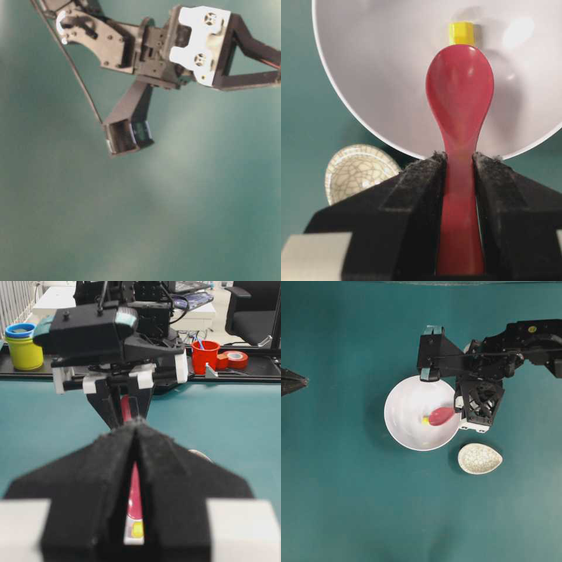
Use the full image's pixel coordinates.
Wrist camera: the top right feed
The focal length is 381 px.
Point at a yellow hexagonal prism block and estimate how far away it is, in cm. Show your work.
Position in the image: (461, 32)
Edge pixels: (449, 34), (474, 34)
Size in the image = 474 - 449 = 25 px
Real size ~ 1.5 cm
Distance = focal length * real size / size in the image = 381 * 1.5 / 25 = 22.9 cm
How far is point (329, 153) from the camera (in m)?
0.29
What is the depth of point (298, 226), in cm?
32.4
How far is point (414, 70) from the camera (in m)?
0.23
